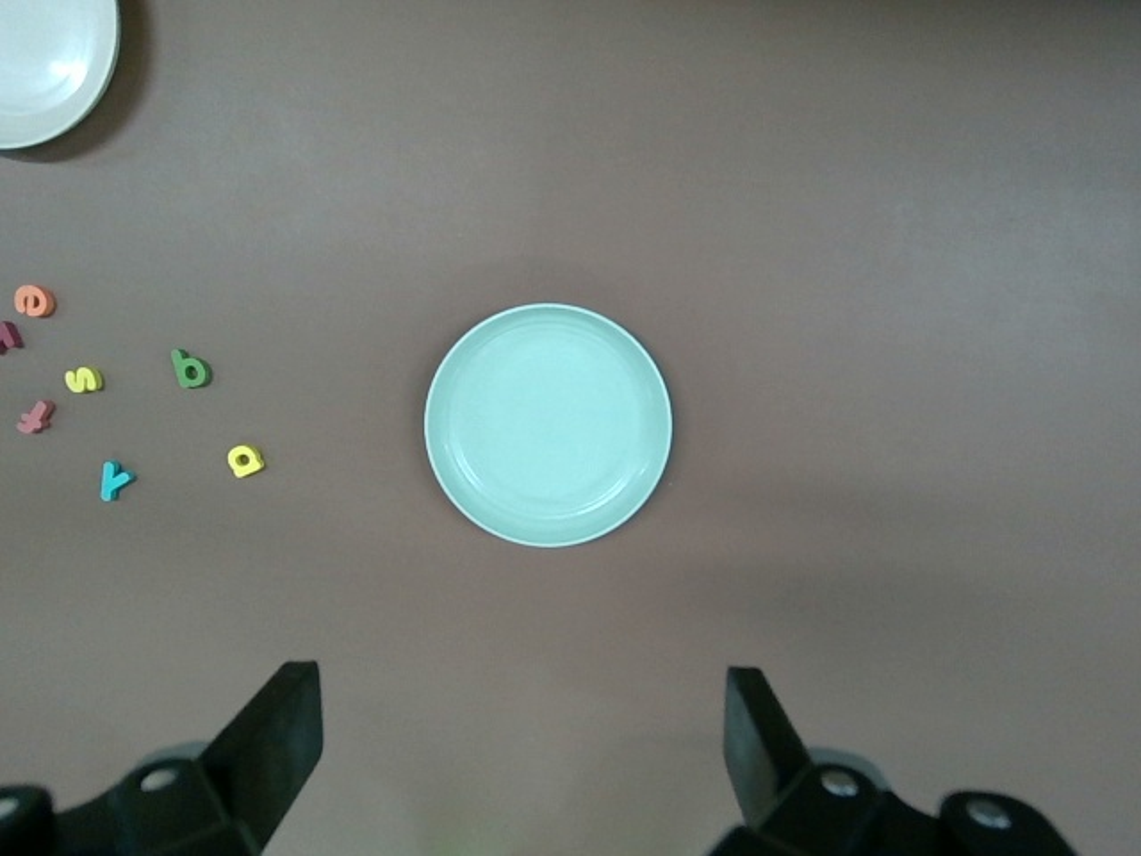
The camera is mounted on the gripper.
Operator: the green plate how wide
[inches] Roughly is fine.
Robot: 8
Operator: How far into the scene is the green plate, counting from the camera? [inches] Roughly is fine.
Robot: 23
